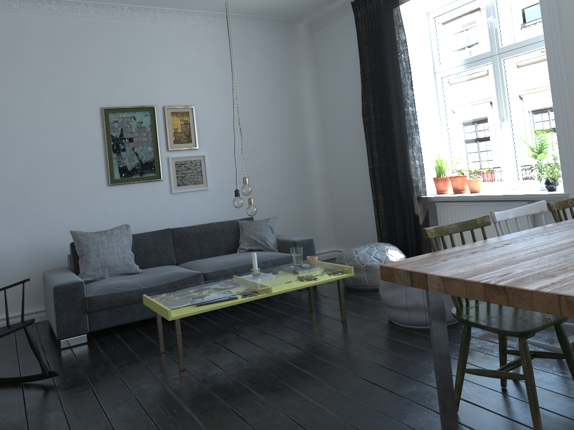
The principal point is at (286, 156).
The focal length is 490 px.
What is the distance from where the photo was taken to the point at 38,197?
15.6 feet

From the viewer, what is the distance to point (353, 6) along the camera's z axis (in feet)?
18.1

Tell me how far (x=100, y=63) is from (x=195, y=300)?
650 centimetres

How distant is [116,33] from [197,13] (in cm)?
95

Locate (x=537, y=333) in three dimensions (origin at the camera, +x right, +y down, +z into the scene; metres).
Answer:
(1.53, 1.09, 3.02)

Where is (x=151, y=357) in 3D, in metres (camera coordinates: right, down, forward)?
(-0.91, 1.36, 3.32)

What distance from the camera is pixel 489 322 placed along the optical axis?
2.01 m

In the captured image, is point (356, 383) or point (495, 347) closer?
point (356, 383)

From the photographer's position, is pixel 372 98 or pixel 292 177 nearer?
pixel 372 98

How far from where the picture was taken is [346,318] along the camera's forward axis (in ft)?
12.2

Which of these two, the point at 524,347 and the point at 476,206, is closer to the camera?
the point at 524,347

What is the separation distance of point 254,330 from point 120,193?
226cm

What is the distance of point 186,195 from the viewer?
5488mm

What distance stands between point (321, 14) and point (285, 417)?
4.92 metres

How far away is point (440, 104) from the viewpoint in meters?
5.37

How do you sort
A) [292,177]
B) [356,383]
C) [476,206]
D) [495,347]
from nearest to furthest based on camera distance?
[356,383], [495,347], [476,206], [292,177]

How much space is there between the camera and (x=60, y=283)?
3.78 metres

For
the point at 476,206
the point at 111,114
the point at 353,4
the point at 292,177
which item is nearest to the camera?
the point at 476,206

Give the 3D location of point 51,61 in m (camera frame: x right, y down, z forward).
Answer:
(-2.34, -0.95, 4.91)

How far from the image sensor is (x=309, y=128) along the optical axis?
6393 millimetres

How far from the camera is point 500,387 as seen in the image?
237 cm

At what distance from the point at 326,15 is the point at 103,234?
3695 millimetres

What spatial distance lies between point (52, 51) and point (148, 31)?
1010 millimetres
